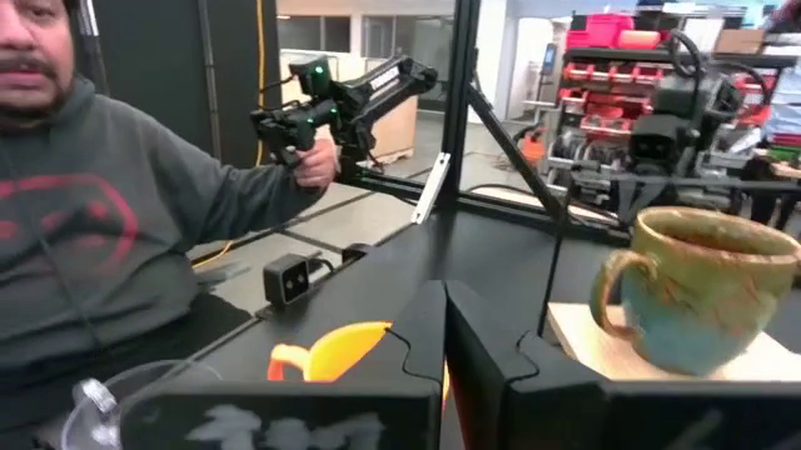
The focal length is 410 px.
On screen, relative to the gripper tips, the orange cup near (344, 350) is lower.
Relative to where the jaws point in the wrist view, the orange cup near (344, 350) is 116 mm down.
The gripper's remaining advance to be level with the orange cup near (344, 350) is 128 mm.
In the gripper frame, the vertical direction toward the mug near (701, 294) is down.
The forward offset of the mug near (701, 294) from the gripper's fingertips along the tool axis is 145 mm.
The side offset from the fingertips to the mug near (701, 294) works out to 195 mm right.
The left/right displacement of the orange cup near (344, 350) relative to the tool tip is 48 mm left.
